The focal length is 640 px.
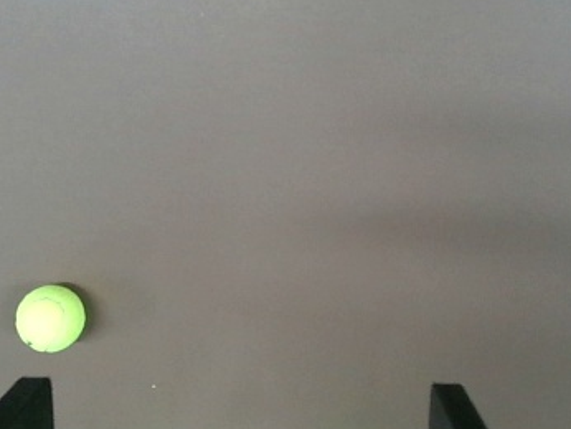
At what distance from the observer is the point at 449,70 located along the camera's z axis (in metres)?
0.60

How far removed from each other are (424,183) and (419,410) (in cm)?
25.8

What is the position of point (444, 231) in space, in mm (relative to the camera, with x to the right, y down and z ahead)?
(162, 17, 653)

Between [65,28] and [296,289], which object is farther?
[296,289]

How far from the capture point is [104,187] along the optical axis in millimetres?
651

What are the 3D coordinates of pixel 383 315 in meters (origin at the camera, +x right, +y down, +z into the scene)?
(0.104, 0.107, 0.684)

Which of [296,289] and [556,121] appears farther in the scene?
[296,289]

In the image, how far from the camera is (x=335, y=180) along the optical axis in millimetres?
640

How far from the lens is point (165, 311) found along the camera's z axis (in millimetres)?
691

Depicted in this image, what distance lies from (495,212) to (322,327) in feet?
0.71

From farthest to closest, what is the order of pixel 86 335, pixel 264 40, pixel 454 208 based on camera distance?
pixel 86 335 > pixel 454 208 > pixel 264 40

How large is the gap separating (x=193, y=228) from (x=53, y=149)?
162 millimetres

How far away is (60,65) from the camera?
0.61 m

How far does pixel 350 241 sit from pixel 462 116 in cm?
16.7

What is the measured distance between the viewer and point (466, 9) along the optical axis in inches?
23.04

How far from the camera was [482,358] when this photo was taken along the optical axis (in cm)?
69.5

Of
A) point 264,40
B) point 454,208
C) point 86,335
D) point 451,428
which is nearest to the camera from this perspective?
point 451,428

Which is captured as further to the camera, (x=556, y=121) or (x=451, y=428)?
(x=556, y=121)

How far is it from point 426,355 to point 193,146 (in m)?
0.33

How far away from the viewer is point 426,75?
0.60m

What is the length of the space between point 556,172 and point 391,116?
174mm

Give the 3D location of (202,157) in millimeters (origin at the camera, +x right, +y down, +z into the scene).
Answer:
(-83, -57, 637)

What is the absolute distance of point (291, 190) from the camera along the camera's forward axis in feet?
2.12
